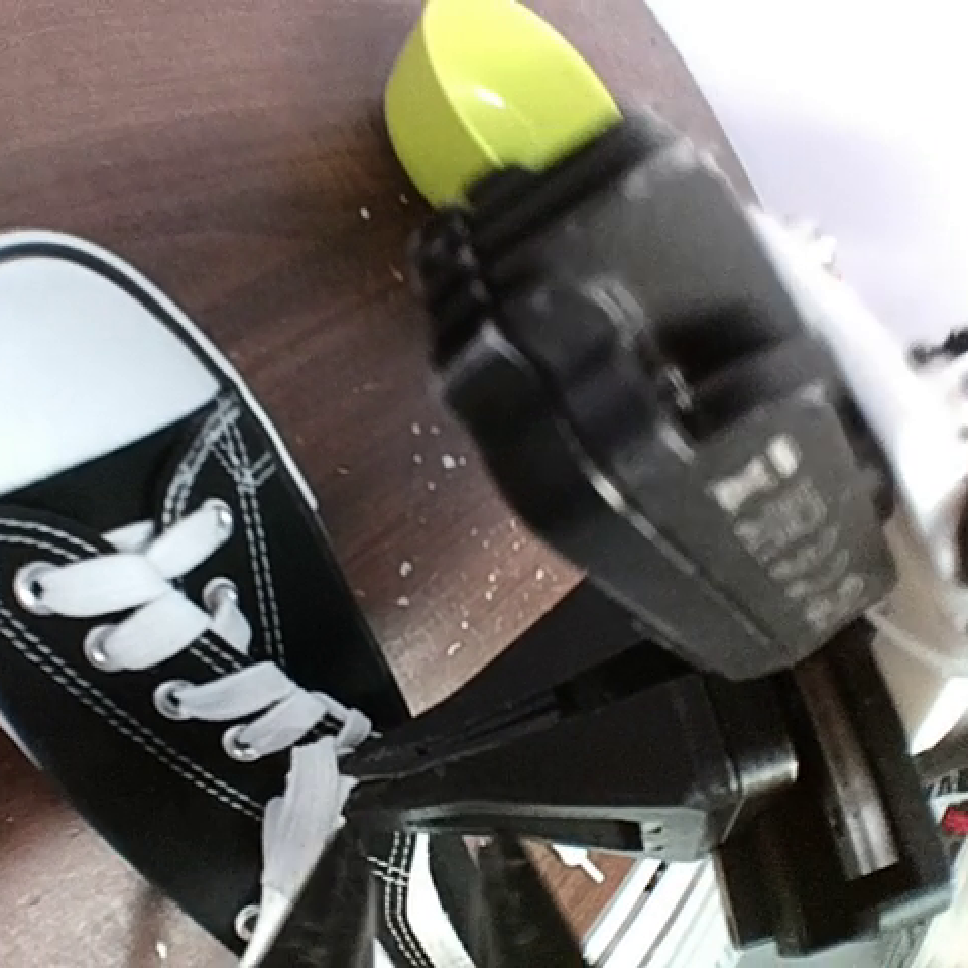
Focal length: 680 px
Scanning sideways across the image, starting from which edge, left or right, would the shoe turn up later?
1: right
2: left

1

To slide the shoe away from the centre of the photo, which side of it should I push, left or right?
1: right
2: left

1

